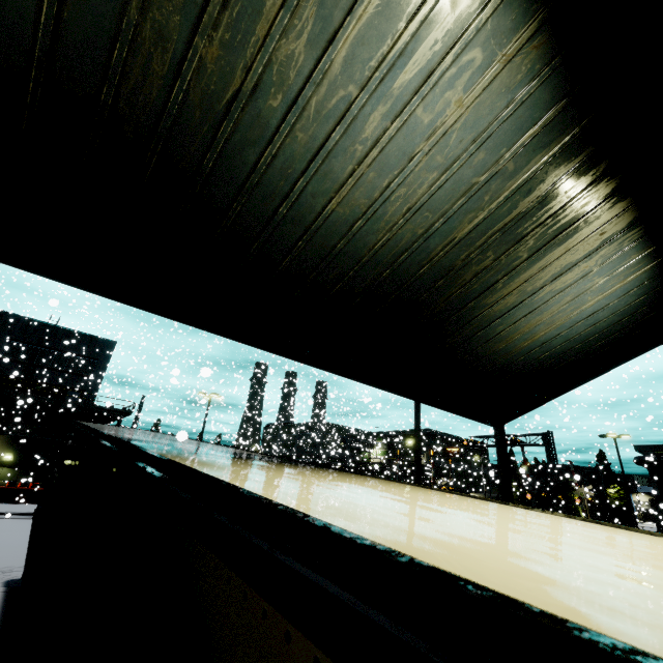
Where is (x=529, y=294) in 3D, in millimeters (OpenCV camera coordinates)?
(3705, -687, 6191)

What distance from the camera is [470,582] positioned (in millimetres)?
580

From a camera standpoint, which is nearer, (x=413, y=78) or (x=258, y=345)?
(x=413, y=78)

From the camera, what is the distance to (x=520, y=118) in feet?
12.5

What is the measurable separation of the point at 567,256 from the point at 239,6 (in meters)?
5.72

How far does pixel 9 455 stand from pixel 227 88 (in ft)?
127

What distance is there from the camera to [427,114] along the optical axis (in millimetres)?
3611

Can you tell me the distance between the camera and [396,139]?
3748 millimetres

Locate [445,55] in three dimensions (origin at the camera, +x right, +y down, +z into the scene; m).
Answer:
(1.12, -2.71, 3.25)

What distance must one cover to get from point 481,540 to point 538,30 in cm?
447

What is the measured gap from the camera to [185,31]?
2814 millimetres

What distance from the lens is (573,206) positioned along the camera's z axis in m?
4.86

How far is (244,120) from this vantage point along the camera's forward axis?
11.0 ft

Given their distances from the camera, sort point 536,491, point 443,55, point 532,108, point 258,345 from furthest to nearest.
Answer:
point 536,491 → point 258,345 → point 532,108 → point 443,55

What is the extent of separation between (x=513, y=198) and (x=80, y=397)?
39928 mm

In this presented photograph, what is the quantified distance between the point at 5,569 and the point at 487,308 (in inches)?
639

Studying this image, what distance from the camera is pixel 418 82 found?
3.38 metres

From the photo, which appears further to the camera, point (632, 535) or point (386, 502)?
point (632, 535)

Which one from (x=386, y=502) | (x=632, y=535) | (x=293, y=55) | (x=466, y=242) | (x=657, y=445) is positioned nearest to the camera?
(x=386, y=502)

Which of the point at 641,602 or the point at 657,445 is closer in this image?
the point at 641,602

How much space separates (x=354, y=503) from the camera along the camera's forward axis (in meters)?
1.52

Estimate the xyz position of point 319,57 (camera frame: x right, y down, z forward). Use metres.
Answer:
(-0.11, -2.56, 3.09)

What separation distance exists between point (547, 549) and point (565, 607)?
2.18ft
